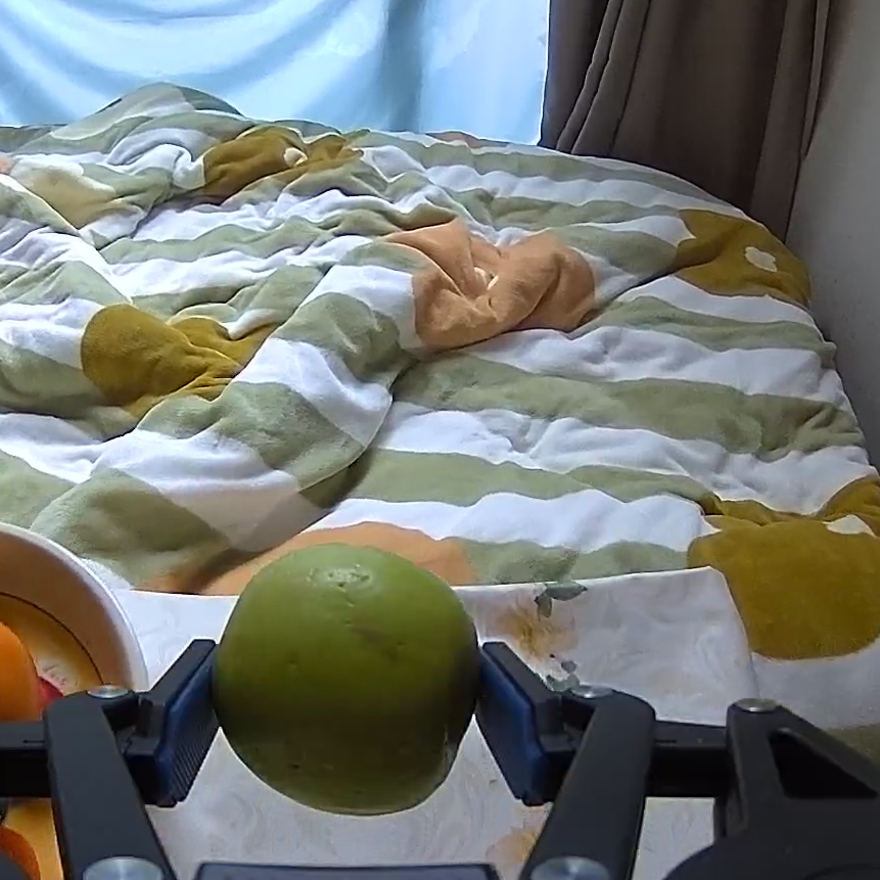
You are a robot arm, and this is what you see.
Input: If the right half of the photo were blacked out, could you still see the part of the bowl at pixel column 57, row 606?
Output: yes
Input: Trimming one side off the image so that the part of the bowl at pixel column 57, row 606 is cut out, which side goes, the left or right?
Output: left
